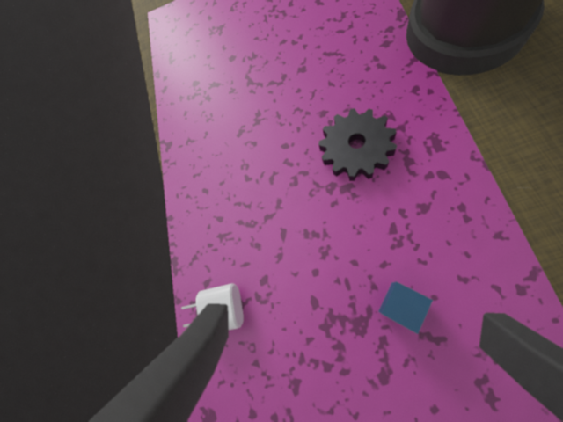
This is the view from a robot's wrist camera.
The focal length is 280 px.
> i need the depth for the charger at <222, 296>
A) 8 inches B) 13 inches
A) 8 inches
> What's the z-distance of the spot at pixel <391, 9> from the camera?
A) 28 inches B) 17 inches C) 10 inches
C) 10 inches
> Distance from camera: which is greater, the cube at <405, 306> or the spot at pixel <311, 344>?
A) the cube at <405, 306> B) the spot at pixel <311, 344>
B) the spot at pixel <311, 344>
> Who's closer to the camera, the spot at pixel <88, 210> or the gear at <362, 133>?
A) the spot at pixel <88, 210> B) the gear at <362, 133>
B) the gear at <362, 133>
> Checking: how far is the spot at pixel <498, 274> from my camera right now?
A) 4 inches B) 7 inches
B) 7 inches
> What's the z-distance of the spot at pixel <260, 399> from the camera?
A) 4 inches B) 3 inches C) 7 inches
C) 7 inches
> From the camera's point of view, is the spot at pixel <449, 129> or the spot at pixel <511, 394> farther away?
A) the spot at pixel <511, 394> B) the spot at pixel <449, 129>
B) the spot at pixel <449, 129>
